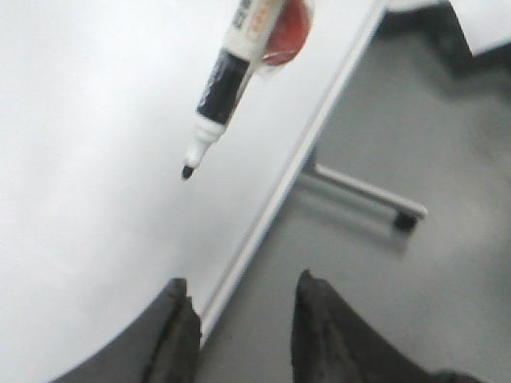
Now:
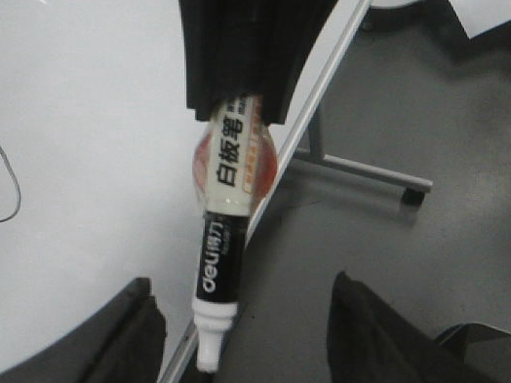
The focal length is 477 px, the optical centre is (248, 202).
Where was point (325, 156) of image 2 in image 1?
[318, 167]
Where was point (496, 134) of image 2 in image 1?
[495, 165]
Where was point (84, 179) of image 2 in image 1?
[58, 189]
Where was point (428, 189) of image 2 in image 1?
[421, 215]
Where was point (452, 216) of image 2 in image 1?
[443, 245]
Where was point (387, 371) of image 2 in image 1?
on the gripper
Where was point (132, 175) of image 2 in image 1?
[116, 188]
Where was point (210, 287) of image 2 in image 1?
moved
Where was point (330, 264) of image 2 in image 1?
hidden
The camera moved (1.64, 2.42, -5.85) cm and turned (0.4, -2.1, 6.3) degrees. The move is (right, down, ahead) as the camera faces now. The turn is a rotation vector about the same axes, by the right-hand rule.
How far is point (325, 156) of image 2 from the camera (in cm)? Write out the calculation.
Match in image 1: (318, 167)
Lens distortion: small
Corrected for the turn = (318, 167) rotated by (-0.4, 2.1, -6.3) degrees = (332, 162)
Disparity in x = 332 - 325 = 7 px, too small to triangulate
Estimated depth: about 140.7 cm
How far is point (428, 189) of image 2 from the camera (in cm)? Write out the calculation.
Match in image 1: (421, 215)
Lens distortion: small
Corrected for the turn = (421, 215) rotated by (-0.4, 2.1, -6.3) degrees = (442, 198)
Disparity in x = 442 - 428 = 14 px
Pixels from centre = 442 - 248 = 194 px
Depth = (focal length * move right - pixels from centre * move ahead) / disparity = (477 * 1.64 - 194 * (-5.85)) / 14 = (782.28 - (-1134.9)) / 14 = 1917.18 / 14 = 136.9 cm
